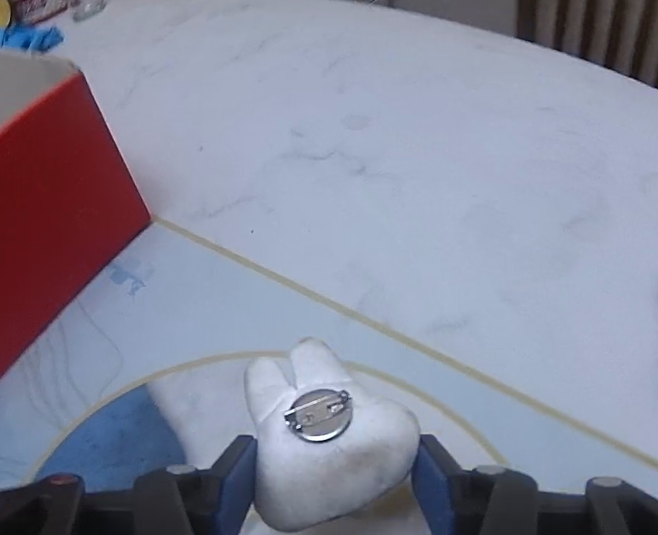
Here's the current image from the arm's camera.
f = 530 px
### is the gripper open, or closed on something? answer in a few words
closed on a white plush

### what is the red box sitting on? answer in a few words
on the marbled table

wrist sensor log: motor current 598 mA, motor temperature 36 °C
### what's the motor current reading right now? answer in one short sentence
the motor current is 598 mA.

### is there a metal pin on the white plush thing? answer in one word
yes

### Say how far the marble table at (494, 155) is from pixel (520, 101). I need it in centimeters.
7.0 cm.

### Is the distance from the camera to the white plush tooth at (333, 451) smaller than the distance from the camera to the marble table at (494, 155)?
Yes.

